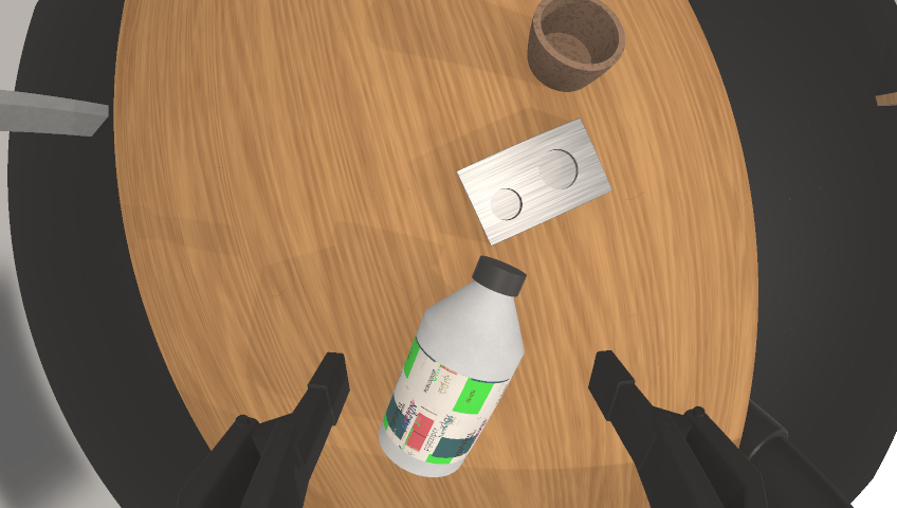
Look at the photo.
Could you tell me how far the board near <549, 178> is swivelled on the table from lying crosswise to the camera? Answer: 25°.
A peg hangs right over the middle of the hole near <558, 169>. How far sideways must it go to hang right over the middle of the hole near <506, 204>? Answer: 4.1 cm.
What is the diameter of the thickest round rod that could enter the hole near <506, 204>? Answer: 2.0 cm.
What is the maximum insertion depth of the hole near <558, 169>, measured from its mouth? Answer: 0.5 cm.
